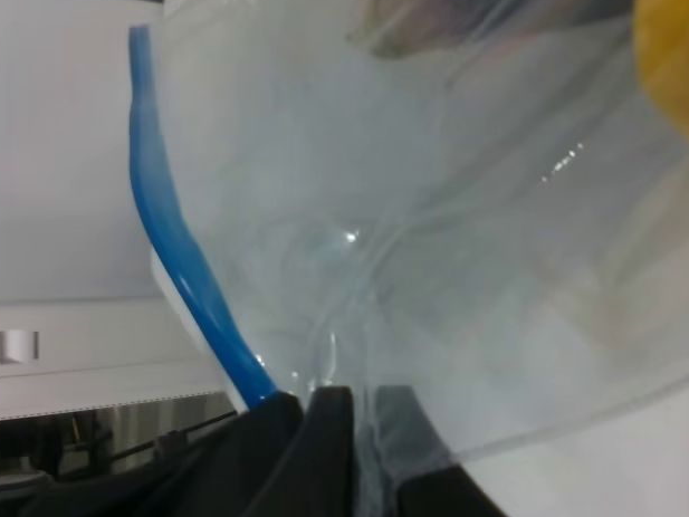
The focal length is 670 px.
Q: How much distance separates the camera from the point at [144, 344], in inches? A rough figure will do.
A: 38 in
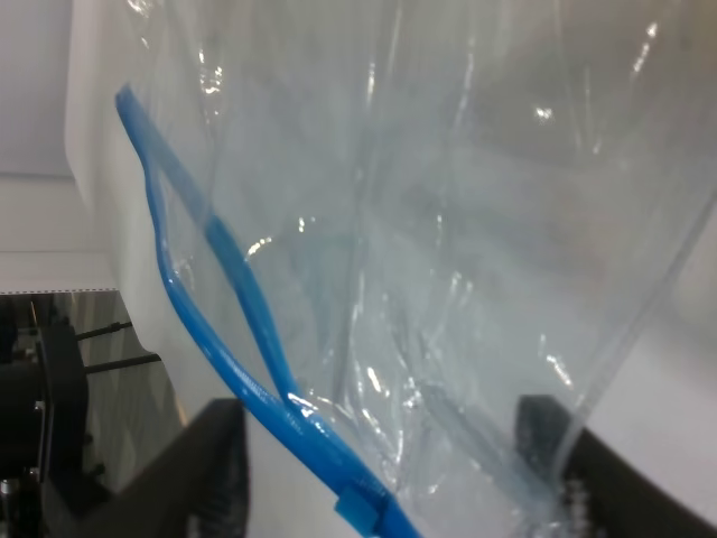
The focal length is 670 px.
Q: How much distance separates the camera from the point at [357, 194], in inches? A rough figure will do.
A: 10 in
